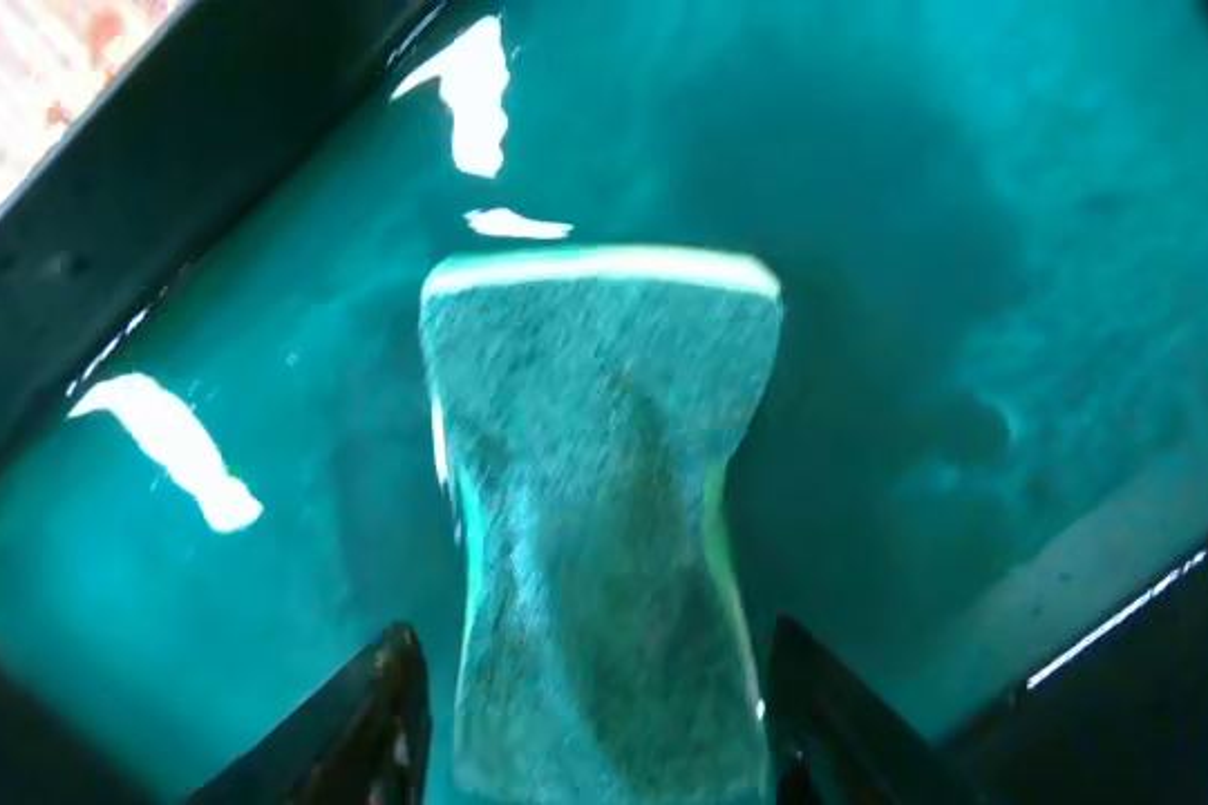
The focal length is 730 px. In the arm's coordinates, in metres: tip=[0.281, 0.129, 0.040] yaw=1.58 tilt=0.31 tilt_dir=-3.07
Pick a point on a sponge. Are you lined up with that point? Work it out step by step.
Sponge: at (598, 448)
Spot straight below the gripper: (596, 590)
Offset right in the image ≈ -0.001 m
Offset up in the image ≈ 0.024 m
Image right, in the arm's axes = (cos(yaw), sin(yaw)) = (cos(1.58), sin(1.58)) = (-0.009, 1.000)
Image up, in the arm's axes = (-sin(yaw), cos(yaw)) = (-1.000, -0.009)
Move = offset right × image right + offset up × image up = -0.001 × (-0.009, 1.000) + 0.024 × (-1.000, -0.009) = (-0.024, -0.001) m
New position = tip + move = (0.281, 0.129) + (-0.024, -0.001) = (0.257, 0.128) m
Length of the move = √((-0.024)² + (-0.001)²) = 0.024 m
Lined up (within 0.02 m)? 0.024 ≥ 0.02, so no
